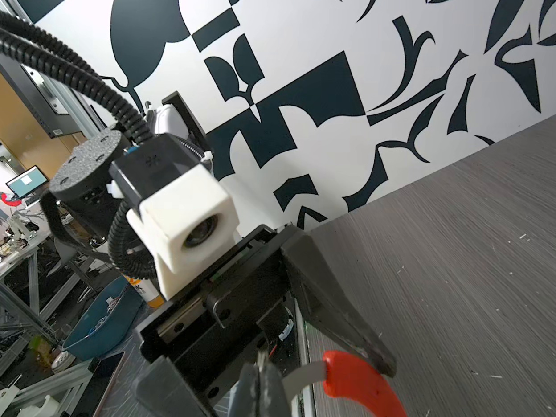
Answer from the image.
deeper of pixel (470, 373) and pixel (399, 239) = pixel (399, 239)
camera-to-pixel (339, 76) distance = 64 centimetres
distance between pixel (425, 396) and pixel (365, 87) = 54 centimetres
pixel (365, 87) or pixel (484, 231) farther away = pixel (365, 87)
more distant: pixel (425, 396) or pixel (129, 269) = pixel (425, 396)
